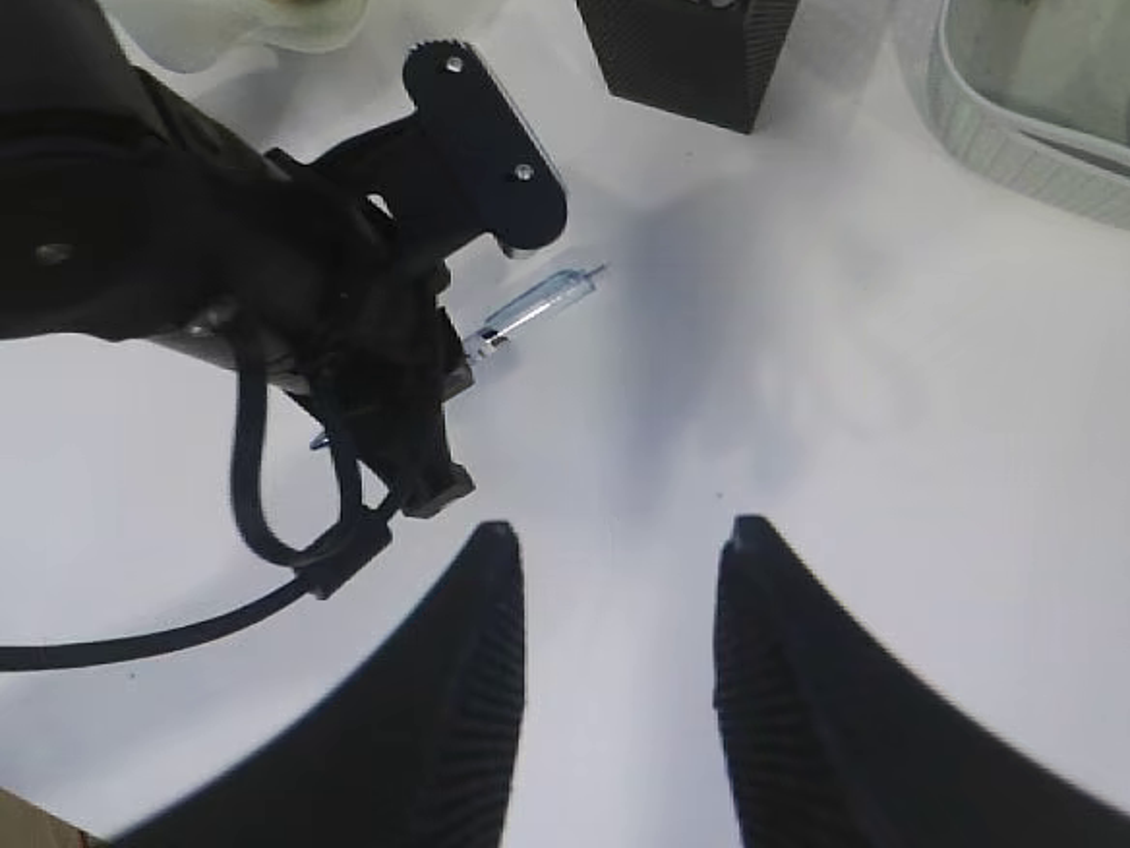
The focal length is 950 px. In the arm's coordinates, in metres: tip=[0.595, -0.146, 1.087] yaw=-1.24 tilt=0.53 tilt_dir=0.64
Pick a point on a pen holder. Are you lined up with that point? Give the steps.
Pen holder: pixel (678, 55)
Where the gripper would land: (719, 457)
Gap right in the picture ~ -0.013 m
Gap up in the picture ~ 0.163 m
Picture right, in the arm's axes = (cos(yaw), sin(yaw)) = (cos(-1.24), sin(-1.24)) = (0.325, -0.946)
Picture up, in the arm's axes = (-sin(yaw), cos(yaw)) = (0.946, 0.325)
Move = gap right * picture right + gap up * picture up = -0.013 * (0.325, -0.946) + 0.163 * (0.946, 0.325) = (0.150, 0.065) m
Target = tip + move = (0.595, -0.146) + (0.150, 0.065) = (0.745, -0.081) m
Distance to move = sqrt(0.150**2 + 0.065**2) = 0.163 m
Lined up (within 0.02 m)? 0.163 >= 0.02, so no
